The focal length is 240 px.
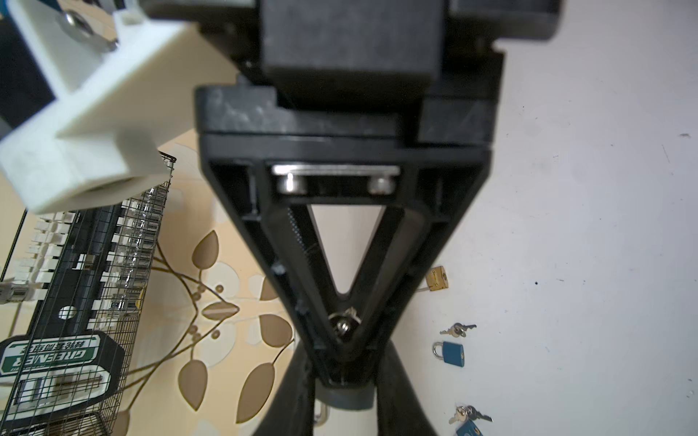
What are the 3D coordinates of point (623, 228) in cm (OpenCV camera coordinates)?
(27.0, 1.0, 23.8)

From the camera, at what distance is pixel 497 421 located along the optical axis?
0.287m

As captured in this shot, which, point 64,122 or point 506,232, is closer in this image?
point 64,122

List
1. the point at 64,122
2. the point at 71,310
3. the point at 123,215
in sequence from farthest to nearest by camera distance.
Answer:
the point at 123,215
the point at 71,310
the point at 64,122

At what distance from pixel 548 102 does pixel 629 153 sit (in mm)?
98

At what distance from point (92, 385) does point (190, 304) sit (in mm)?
209

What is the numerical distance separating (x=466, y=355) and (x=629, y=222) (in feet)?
0.723

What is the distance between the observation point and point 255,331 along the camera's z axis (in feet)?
1.905

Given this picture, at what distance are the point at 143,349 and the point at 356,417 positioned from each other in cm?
56.7

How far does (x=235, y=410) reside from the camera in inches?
20.38

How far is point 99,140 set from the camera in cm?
7.6

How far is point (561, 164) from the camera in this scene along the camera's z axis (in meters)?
0.280

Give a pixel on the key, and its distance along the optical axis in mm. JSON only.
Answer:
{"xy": [457, 330], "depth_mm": 333}

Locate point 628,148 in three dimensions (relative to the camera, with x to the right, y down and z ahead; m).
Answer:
(0.282, -0.066, 0.243)

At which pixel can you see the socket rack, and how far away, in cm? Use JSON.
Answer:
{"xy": [113, 359], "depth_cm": 31.8}

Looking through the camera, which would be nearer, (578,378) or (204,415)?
(578,378)

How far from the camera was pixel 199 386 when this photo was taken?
48.6 cm

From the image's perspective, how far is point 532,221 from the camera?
292mm

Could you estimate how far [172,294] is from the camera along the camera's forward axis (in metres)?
0.490
